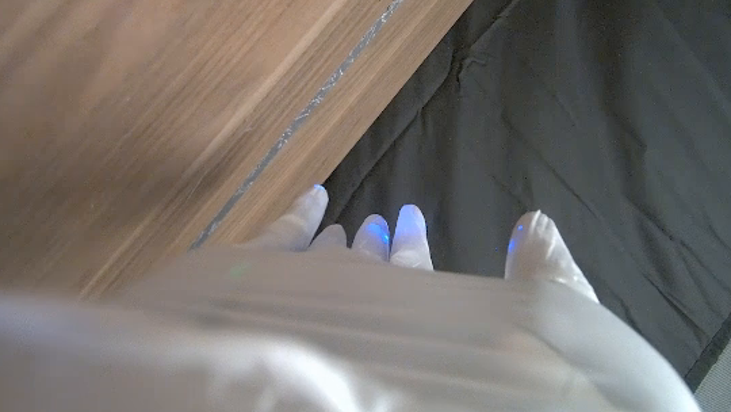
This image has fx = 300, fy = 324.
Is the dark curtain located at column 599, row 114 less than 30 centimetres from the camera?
no

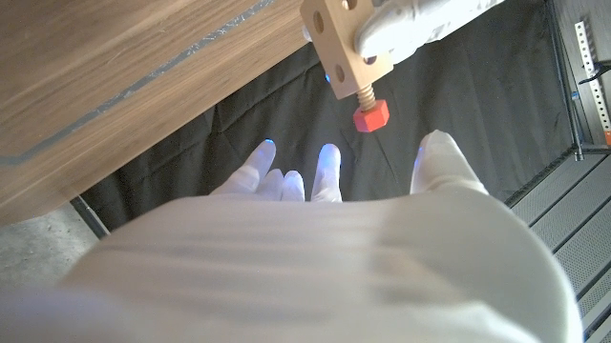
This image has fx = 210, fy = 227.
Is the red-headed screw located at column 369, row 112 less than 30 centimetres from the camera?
yes

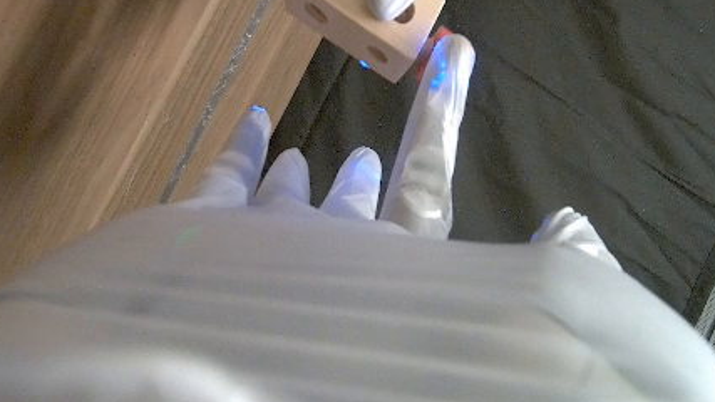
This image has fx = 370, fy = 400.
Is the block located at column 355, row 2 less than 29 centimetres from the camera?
yes

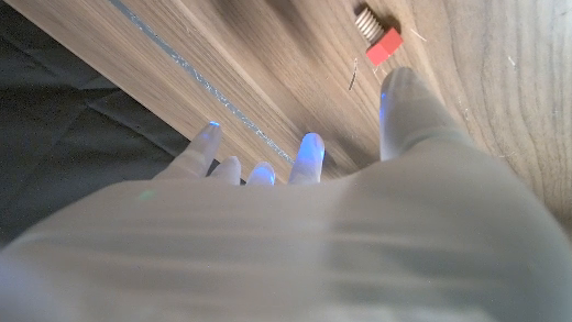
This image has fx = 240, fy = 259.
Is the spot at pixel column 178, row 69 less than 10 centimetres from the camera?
no

